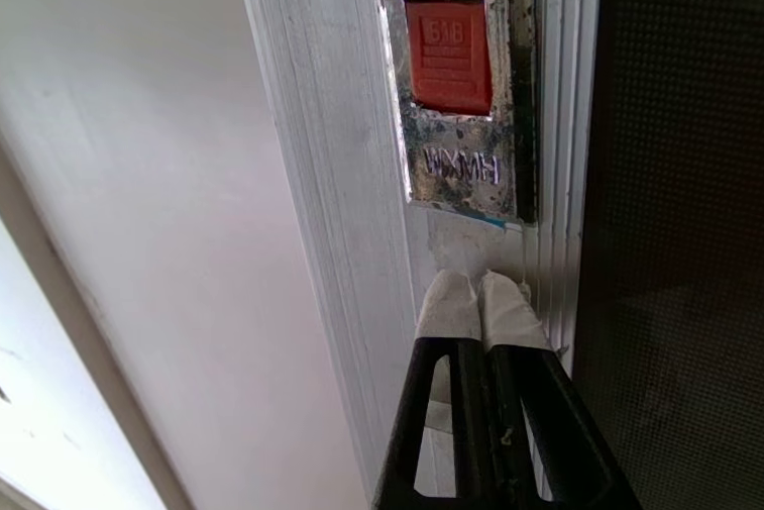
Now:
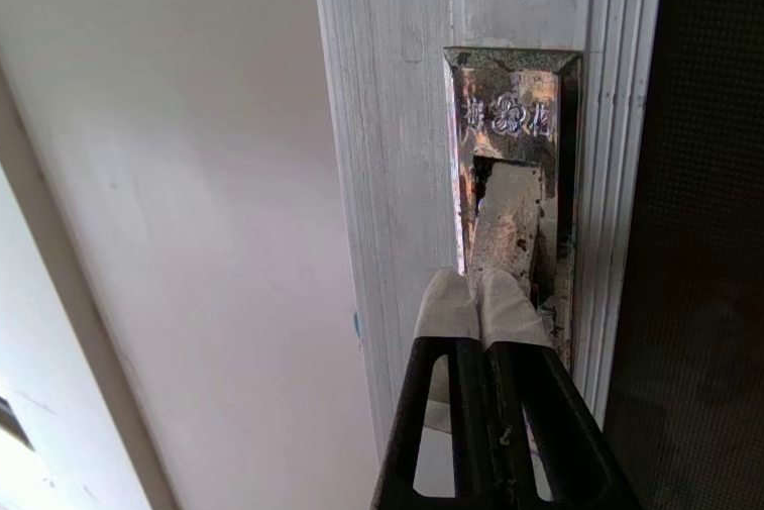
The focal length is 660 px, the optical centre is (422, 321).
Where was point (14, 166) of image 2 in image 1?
out of view
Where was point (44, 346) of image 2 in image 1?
[2, 288]
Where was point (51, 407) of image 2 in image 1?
[19, 353]
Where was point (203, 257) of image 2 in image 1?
[151, 169]
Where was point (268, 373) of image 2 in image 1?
[233, 292]
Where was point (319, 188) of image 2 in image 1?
[264, 72]
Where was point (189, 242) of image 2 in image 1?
[134, 154]
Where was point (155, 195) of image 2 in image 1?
[93, 103]
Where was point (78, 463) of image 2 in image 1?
[54, 409]
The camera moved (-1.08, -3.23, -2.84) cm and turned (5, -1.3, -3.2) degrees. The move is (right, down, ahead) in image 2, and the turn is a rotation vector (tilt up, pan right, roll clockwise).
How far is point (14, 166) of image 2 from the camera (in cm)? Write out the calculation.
In image 1: out of view, so can't triangulate
Depth by eye: about 70.3 cm
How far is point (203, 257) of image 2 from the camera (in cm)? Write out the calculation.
In image 1: (151, 169)
Lens distortion: small
Corrected for the turn = (151, 169) rotated by (-5, 1.3, 3.2) degrees = (180, 216)
Disparity in y = 216 - 257 = -41 px
Pixels from centre = 216 - 321 = -105 px
Depth = (focal length * move down - pixels from centre * move ahead) / disparity = (660 * (-3.23) - (-105) * (-2.84)) / (-41) = (-2131.8 - 298.2) / (-41) = -2430 / (-41) = 59.3 cm
